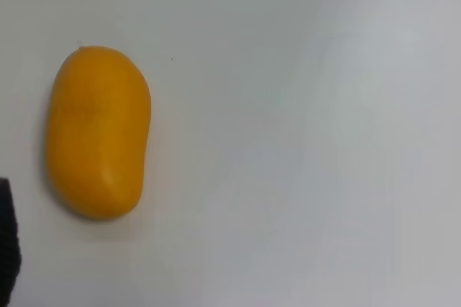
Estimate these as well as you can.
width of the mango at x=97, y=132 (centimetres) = 7
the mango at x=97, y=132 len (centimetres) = 11
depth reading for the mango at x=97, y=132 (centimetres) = 36
